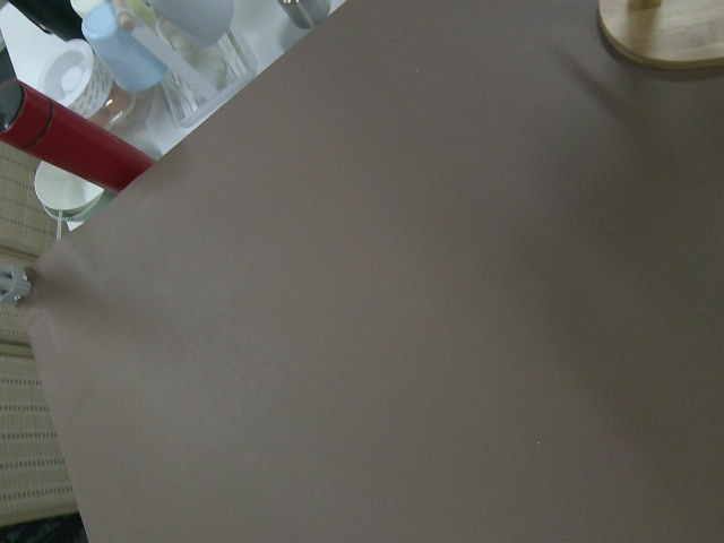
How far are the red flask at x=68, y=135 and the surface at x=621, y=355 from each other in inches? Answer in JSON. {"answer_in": 21.9}
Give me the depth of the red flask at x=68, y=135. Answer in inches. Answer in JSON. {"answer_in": 21.5}
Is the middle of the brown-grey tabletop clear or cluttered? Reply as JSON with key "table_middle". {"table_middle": "clear"}
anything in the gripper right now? Nothing visible in the gripper
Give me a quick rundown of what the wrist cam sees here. Mostly a bare, plain brown-grey tabletop, with part of a round wooden base at the top right. Past the table edge at the top left there's a white surface crowded with a red cylindrical flask, pale cups, a white perforated container and other household items. Beige woven-looking panels run down the left side.
